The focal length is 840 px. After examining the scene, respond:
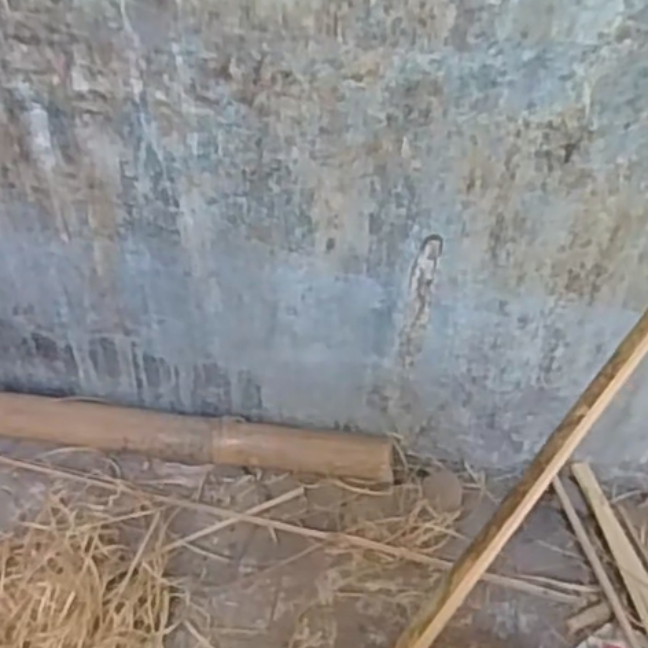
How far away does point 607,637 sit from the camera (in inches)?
39.57

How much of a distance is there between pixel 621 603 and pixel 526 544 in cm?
14.9

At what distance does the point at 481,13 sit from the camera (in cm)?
74.6

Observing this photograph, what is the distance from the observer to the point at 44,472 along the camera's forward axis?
1.179 meters

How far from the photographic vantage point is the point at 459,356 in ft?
3.444

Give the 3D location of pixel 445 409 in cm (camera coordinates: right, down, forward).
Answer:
(16.6, 11.8, 112.9)

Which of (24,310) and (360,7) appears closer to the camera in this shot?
(360,7)

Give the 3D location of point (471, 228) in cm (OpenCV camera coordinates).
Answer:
(16.0, -10.2, 90.6)

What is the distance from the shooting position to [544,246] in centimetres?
91.1

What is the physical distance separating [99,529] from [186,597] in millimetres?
139

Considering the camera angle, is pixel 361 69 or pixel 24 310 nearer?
pixel 361 69

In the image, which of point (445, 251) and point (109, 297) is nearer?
point (445, 251)

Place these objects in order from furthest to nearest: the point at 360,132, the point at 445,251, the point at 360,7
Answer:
the point at 445,251 → the point at 360,132 → the point at 360,7

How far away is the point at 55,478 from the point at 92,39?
62.4 centimetres

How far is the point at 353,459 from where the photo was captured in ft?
3.683

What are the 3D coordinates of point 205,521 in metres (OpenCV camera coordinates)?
(-0.161, 0.268, 1.126)

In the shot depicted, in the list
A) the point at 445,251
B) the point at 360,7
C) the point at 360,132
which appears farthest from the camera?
the point at 445,251

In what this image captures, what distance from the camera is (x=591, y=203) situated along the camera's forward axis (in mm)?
861

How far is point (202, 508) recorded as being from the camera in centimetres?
113.5

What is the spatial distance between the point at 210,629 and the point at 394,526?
276mm

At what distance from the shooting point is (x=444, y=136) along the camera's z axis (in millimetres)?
833

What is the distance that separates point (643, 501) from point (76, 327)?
32.50 inches

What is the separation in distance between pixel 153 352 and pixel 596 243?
589 mm
